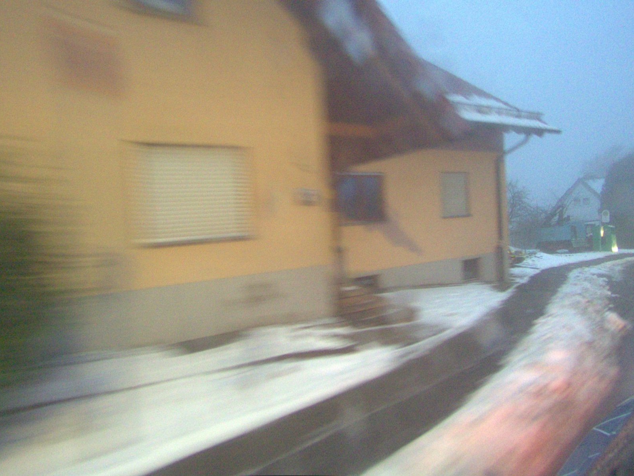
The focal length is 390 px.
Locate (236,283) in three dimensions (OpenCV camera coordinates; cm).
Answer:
(-111, 60, 536)

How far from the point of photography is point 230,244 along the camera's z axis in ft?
17.4

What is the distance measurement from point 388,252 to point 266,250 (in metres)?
5.19

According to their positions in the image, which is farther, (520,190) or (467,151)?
(520,190)

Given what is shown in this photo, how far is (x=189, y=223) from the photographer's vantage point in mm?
5051

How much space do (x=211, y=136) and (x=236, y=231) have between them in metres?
1.28

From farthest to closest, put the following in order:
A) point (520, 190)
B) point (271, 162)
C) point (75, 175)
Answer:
point (520, 190)
point (271, 162)
point (75, 175)

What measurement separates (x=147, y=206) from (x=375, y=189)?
6.36 m

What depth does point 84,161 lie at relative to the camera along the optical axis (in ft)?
14.2

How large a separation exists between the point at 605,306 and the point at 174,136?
26.8ft

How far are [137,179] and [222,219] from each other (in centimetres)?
120

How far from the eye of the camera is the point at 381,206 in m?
10.1

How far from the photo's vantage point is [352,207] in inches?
378

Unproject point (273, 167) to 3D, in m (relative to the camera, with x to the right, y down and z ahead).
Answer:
(-0.63, -0.98, 5.63)

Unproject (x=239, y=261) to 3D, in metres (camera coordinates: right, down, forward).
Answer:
(-1.08, 0.31, 5.38)

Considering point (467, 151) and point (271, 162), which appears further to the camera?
point (467, 151)

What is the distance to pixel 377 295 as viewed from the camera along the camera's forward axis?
900 centimetres

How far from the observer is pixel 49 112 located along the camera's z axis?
4.16m

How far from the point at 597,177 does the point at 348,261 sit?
55623 mm

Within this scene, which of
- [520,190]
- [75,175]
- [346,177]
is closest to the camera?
[75,175]

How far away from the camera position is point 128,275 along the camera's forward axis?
15.2 feet

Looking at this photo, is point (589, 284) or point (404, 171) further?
point (589, 284)

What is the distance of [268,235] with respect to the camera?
5618 mm
